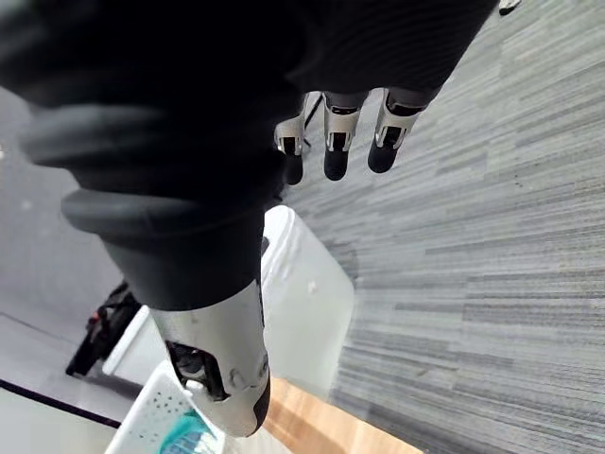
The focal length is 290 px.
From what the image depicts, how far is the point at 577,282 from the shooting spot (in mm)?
623

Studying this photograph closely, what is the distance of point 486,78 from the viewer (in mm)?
1232

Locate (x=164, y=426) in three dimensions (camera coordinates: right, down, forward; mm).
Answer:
(-188, 271, 410)

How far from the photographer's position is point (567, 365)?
0.561 m

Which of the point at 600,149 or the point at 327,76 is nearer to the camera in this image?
the point at 327,76

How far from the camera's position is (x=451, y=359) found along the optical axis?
0.724 metres

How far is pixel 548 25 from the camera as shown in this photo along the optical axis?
1.104 m

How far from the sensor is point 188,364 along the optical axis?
77mm

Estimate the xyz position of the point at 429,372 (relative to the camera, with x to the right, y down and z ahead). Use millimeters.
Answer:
(351, 349, 744)

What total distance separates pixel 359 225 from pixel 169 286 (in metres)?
1.303

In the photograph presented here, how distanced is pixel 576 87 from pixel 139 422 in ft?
4.592

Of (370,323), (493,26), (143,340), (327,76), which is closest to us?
(327,76)

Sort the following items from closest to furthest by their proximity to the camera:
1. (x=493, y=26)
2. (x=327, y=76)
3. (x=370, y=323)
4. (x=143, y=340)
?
(x=327, y=76) → (x=143, y=340) → (x=370, y=323) → (x=493, y=26)

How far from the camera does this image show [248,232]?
0.237ft

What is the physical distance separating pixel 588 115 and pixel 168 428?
1253 millimetres

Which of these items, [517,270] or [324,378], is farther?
[324,378]

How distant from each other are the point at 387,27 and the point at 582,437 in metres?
0.762

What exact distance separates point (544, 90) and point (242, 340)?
1340 mm

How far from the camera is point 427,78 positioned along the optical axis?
0.268 feet

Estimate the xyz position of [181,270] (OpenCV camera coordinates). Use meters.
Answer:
(-0.028, 0.008, 0.071)

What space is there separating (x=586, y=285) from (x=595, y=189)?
0.850 ft

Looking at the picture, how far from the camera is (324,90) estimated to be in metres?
0.077

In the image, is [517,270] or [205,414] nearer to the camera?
[205,414]
